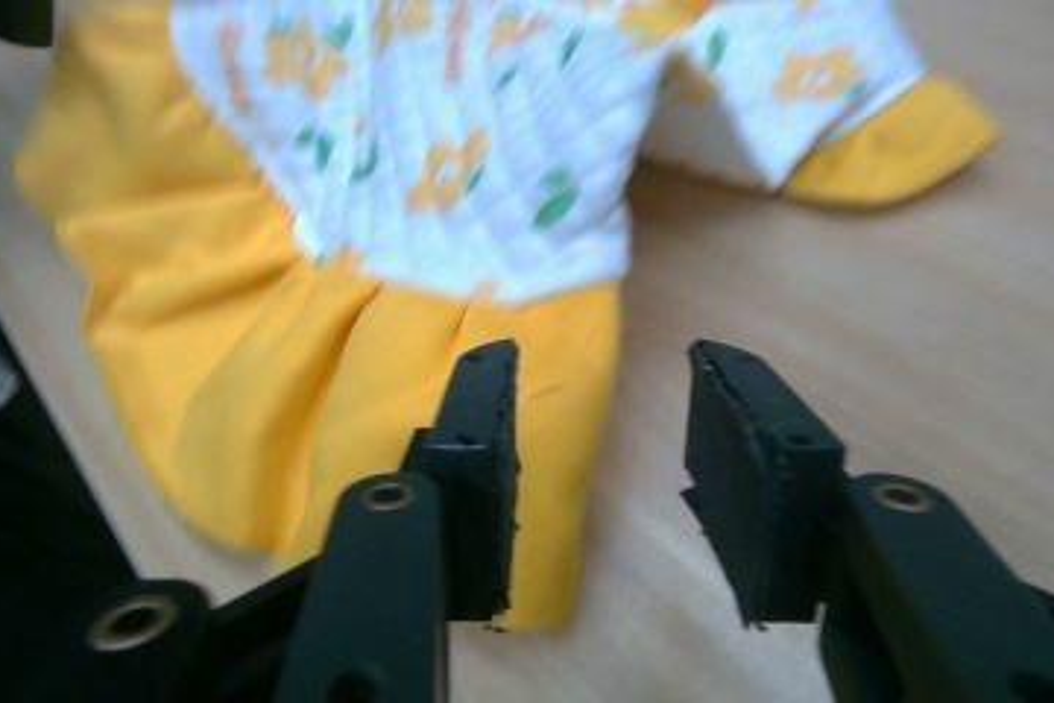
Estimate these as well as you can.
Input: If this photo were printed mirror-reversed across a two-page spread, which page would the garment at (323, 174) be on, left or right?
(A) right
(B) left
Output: A
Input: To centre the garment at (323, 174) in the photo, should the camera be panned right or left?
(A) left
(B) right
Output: A
